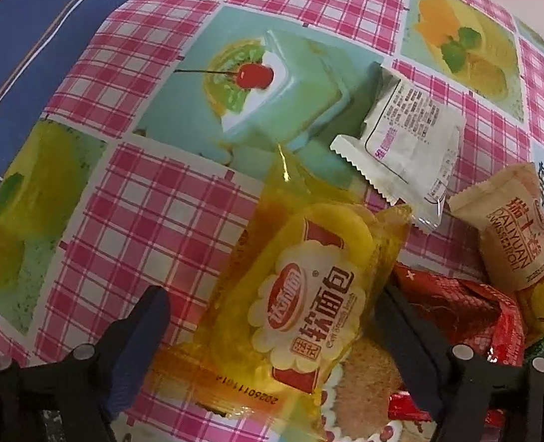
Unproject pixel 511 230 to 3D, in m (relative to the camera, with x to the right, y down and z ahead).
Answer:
(0.114, 0.006, 0.113)

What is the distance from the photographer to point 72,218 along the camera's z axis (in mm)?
128

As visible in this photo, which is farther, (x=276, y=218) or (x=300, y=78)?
(x=300, y=78)

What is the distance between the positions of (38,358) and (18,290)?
36mm

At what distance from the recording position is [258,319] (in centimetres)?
8.5

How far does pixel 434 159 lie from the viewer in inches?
5.13

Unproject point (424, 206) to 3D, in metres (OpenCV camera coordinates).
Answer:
(0.071, -0.006, 0.131)

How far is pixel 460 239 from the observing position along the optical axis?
0.142m

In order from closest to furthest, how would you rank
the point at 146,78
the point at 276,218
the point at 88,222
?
1. the point at 276,218
2. the point at 88,222
3. the point at 146,78

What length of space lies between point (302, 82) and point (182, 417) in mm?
178

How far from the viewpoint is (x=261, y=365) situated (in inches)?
3.18

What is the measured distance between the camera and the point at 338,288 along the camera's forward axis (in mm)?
92

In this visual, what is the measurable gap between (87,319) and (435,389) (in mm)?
139

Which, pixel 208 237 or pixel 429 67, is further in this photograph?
pixel 429 67

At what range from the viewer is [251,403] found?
3.16 inches

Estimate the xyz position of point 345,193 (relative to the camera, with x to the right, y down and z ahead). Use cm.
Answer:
(2.8, -1.0, 11.3)

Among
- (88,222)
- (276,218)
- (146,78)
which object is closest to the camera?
(276,218)

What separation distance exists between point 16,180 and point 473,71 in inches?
12.18

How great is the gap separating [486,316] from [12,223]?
0.730 ft

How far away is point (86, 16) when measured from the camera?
16.3 centimetres

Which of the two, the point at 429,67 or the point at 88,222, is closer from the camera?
the point at 88,222

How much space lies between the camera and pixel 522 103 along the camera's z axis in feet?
0.549

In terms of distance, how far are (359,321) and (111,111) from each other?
156 mm
